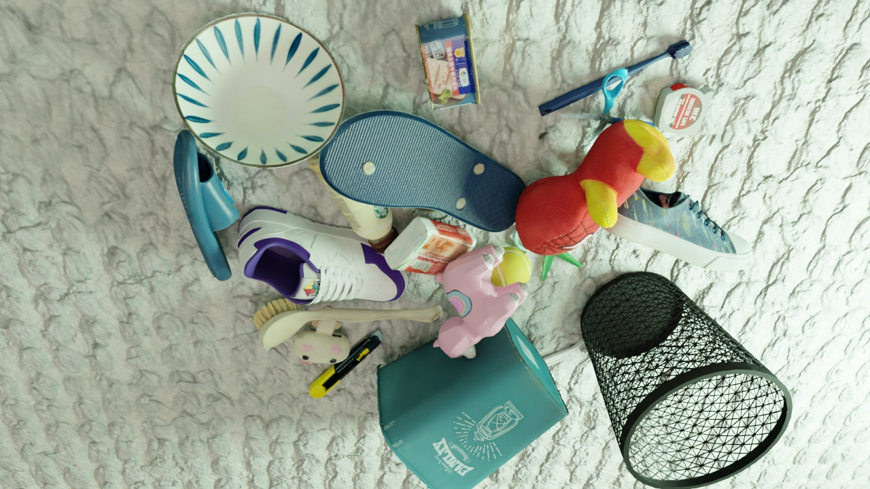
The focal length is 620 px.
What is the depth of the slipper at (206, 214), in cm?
76.7
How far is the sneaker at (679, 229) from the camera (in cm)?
84.8
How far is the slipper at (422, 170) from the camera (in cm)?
77.5
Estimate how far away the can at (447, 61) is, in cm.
70.5
